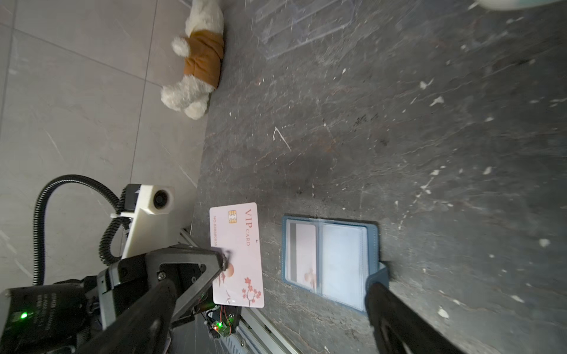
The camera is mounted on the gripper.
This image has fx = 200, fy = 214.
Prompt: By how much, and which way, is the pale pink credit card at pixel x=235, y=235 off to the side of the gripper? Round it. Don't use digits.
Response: Three centimetres to the left

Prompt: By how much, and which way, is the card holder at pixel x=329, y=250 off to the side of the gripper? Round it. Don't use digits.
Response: Eight centimetres to the right

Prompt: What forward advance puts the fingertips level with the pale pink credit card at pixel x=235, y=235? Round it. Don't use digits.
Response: Eight centimetres

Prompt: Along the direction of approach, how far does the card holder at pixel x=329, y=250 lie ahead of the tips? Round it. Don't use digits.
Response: Fourteen centimetres

